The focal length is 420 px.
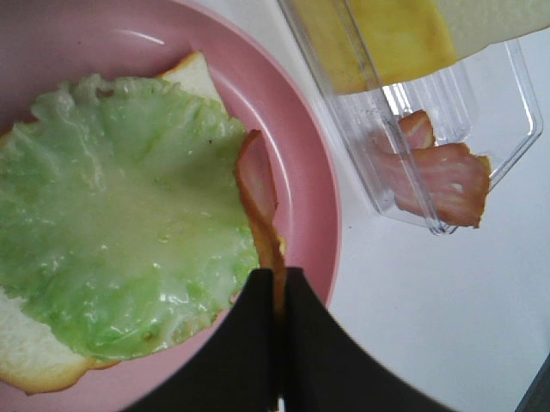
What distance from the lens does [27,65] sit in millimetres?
169

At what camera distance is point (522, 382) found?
391 millimetres

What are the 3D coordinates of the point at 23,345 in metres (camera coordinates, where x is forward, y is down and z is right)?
(0.156, 0.058, -0.091)

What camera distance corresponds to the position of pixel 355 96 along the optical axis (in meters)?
0.233

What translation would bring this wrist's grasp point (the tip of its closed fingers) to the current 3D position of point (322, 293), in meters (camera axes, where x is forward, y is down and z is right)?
(0.104, 0.025, 0.026)

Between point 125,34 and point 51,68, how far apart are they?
0.110 feet

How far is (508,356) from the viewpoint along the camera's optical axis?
0.376 meters

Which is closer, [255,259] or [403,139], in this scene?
[255,259]

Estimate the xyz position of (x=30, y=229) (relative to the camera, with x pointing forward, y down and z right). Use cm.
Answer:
(15.6, 1.6, -8.8)

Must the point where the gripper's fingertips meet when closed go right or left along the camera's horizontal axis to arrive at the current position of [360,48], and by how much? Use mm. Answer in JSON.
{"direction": "right", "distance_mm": 43}

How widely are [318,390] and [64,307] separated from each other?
130 mm

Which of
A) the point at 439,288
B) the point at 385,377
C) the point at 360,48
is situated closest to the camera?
the point at 385,377

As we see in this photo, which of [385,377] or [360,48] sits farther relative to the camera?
[360,48]

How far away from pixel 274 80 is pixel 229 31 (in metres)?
0.031

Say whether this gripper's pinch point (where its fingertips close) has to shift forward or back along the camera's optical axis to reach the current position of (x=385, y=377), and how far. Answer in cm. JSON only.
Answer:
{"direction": "back", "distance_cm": 5.2}

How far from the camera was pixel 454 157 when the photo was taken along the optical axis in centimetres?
21.1

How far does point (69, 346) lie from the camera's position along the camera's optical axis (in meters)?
0.164

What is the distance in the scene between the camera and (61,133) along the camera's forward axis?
16.2 cm

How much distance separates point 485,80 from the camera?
31.9 cm

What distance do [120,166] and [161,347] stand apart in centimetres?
7.8

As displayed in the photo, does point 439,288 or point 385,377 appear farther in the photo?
point 439,288

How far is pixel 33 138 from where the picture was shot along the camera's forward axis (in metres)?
0.158

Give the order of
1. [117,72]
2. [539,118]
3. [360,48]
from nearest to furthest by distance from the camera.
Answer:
[117,72]
[360,48]
[539,118]

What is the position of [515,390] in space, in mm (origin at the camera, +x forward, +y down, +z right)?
(385, 184, 218)

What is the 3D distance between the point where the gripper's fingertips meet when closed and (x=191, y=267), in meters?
0.074

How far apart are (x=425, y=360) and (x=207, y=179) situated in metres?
0.232

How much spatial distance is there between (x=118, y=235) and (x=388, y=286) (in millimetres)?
194
